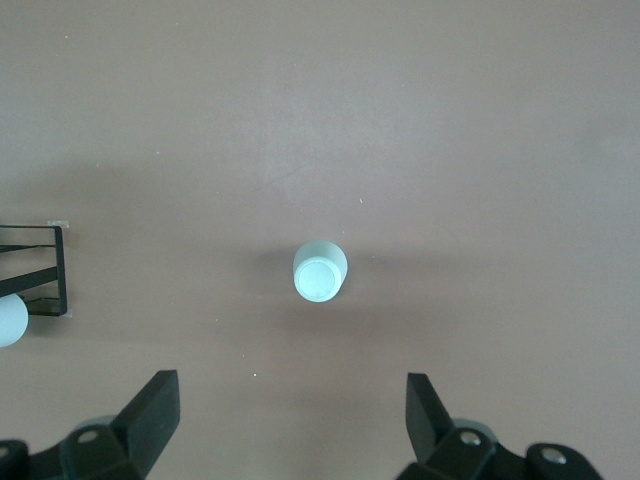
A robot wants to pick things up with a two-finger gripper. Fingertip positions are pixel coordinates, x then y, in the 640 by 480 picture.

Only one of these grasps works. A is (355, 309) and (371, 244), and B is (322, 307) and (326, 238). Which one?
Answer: B

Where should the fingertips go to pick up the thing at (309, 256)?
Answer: [[289, 264], [349, 276]]

